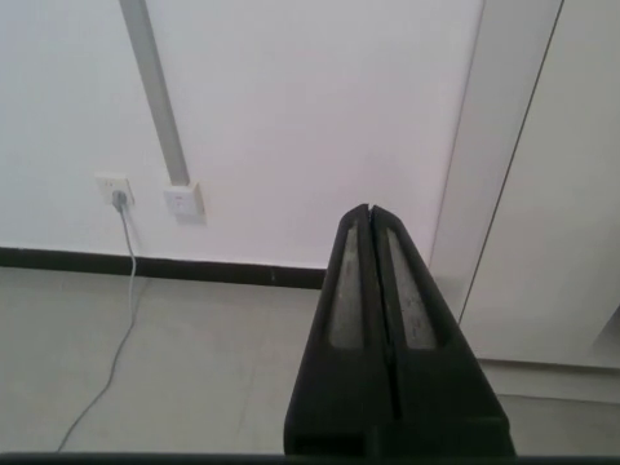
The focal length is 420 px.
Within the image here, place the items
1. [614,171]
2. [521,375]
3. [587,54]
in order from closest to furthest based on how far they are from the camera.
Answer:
[587,54] < [614,171] < [521,375]

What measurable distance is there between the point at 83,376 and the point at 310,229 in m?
0.630

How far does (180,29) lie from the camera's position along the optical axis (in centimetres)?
77.9

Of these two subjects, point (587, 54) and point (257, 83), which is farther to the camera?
point (257, 83)

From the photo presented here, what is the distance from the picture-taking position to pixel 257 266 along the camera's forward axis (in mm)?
1116

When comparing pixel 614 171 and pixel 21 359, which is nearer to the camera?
pixel 614 171

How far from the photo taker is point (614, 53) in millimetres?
438

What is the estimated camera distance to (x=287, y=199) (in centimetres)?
98.4

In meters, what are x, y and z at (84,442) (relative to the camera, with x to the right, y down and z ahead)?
(-0.471, 0.439, 0.888)

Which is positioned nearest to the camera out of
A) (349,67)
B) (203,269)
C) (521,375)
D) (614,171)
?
(614,171)

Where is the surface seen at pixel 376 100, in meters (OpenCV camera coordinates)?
(0.128, -0.257, 0.812)

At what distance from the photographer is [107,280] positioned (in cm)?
118.3

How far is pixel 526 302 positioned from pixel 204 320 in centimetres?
75.5

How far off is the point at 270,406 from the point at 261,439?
0.072 meters

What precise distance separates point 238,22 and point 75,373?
2.801 feet

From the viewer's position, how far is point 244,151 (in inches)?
36.10

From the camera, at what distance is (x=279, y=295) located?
1130 mm

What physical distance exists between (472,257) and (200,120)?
1.969ft

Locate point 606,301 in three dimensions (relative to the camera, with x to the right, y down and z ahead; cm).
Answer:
(51.4, 12.0, 69.2)

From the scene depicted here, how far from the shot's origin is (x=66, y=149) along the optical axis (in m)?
0.967

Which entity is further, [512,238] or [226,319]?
[226,319]

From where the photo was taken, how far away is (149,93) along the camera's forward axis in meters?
0.841

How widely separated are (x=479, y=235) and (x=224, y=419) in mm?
659
